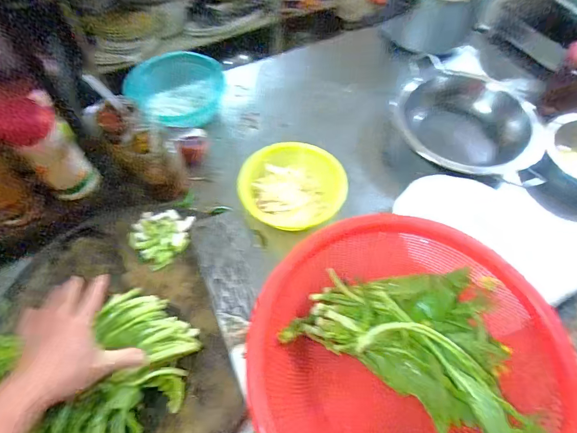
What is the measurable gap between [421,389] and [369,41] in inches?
33.69

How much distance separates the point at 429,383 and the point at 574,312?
362 mm

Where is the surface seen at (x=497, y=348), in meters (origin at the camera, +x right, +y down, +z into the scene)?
(0.278, 0.176, 0.485)

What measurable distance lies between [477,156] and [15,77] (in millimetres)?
816

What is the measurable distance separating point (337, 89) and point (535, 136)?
0.43 metres

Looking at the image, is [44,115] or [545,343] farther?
[44,115]

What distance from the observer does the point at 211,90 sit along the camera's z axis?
2.799ft

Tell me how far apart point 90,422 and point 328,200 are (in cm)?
46.5

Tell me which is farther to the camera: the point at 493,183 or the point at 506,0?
the point at 506,0

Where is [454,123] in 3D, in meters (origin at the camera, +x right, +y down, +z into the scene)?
(0.360, -0.201, 0.790)

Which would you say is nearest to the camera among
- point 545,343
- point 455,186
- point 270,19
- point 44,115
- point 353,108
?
point 545,343

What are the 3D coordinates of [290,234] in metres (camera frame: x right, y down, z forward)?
(0.003, 0.032, 0.657)

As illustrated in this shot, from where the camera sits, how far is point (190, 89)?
82.5 centimetres

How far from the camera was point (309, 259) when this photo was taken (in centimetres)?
51.2

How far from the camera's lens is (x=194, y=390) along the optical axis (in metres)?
0.49

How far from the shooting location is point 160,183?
64.1 cm

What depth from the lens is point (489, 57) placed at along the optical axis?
1.00 metres

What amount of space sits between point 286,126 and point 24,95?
49.2 centimetres

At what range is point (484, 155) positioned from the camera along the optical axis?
774mm

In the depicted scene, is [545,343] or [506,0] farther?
[506,0]

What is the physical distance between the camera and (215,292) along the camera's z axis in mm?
547

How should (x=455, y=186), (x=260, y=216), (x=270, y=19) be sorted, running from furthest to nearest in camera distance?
(x=270, y=19) > (x=455, y=186) > (x=260, y=216)

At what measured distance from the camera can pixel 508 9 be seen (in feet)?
3.00
